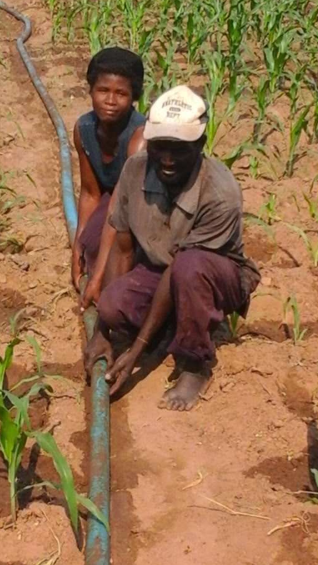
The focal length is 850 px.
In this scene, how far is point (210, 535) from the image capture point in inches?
106

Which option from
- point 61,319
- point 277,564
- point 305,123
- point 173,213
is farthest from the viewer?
point 305,123

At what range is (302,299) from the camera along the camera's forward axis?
4118mm

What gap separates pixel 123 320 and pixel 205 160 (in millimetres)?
719

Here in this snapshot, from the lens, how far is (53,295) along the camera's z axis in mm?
4107

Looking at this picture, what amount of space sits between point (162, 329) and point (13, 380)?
0.66 m

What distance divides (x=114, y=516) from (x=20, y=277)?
178cm

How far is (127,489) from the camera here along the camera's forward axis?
2.91 metres

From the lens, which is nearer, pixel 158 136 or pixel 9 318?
pixel 158 136

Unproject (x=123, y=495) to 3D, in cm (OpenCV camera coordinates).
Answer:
(-12, 74, 289)

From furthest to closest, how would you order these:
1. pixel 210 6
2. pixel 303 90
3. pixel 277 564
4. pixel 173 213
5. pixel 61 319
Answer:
1. pixel 210 6
2. pixel 303 90
3. pixel 61 319
4. pixel 173 213
5. pixel 277 564

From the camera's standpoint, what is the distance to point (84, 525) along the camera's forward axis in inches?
106

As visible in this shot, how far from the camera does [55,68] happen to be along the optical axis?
7699mm

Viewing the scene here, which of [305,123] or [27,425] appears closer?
[27,425]

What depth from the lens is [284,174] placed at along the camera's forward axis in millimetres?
5475

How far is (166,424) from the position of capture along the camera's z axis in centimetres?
328

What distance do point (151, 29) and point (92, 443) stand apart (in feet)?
20.5

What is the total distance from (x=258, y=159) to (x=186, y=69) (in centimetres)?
184

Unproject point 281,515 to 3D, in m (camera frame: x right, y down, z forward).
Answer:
(0.41, 0.77, 2.78)

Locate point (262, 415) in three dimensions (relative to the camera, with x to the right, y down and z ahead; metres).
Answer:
(0.41, 0.52, 3.30)

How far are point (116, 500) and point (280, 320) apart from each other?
57.2 inches

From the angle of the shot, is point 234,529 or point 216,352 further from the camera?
point 216,352

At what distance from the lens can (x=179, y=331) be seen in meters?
3.29
